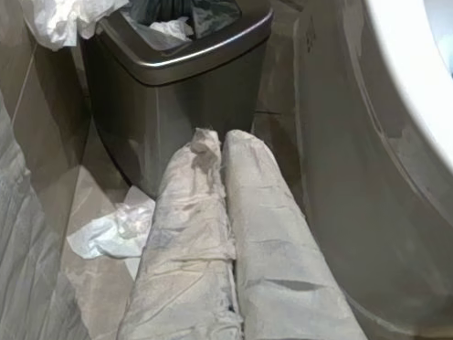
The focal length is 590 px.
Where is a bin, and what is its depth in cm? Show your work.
Position in the image: (172, 87)
Endpoints: (85, 69), (269, 34)
Size in pixels = √((269 - 85)² + (69 - 34)²) = 187 px
Real size ≈ 20.8 cm
Depth = focal length × real size / size in pixels = 590 × 20.8 / 187 = 65.6 cm
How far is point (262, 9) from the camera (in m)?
0.617
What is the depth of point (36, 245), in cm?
36.5
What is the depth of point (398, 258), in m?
0.549
